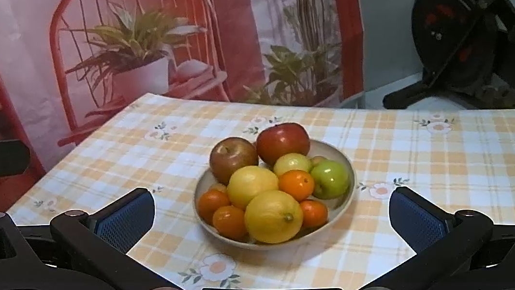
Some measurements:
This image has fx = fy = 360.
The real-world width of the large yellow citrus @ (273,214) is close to 56 millimetres.
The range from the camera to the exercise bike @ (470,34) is 1215 millimetres.
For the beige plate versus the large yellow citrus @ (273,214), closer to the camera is the large yellow citrus.
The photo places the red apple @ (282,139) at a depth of 450 millimetres.
